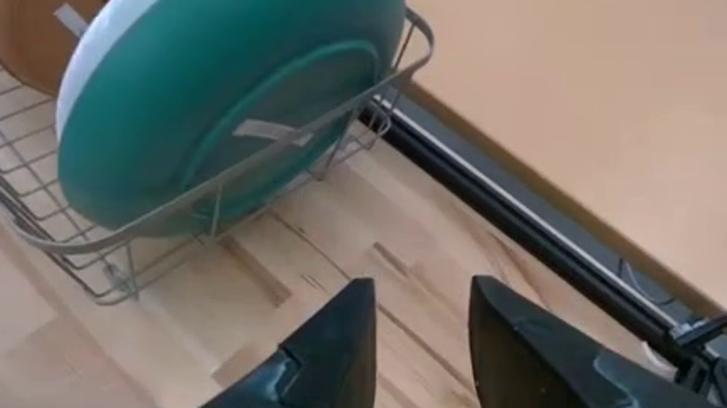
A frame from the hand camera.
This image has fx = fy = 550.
What's the depth to the surface at (726, 346), in cm? No need to be exact. Spell it out.
Answer: Forty-six centimetres.
The surface at (272, 361) and the surface at (704, 304): which is further from the camera?
Answer: The surface at (704, 304).
distance camera the surface at (187, 12)
(Unit: cm) No need to be exact. Spell it out.
Answer: Twenty-four centimetres.
Compute the depth of the surface at (130, 187) in camera coordinates. (Unit: cm) No need to be exact. Spell it out.
Answer: Twenty-eight centimetres.
Let me know the depth of the surface at (598, 17). (Unit: cm) No need to be exact. Spell it out.
Answer: Seventy-five centimetres.
Could you estimate how far the surface at (27, 39) is from the camera, in cm? No need to be exact. Spell it out.
Answer: Thirty-eight centimetres.
Next, the distance between the surface at (187, 12) and the surface at (704, 304). (Unit: cm) No need to be exact. Spell it out.
Answer: Fifty-three centimetres.
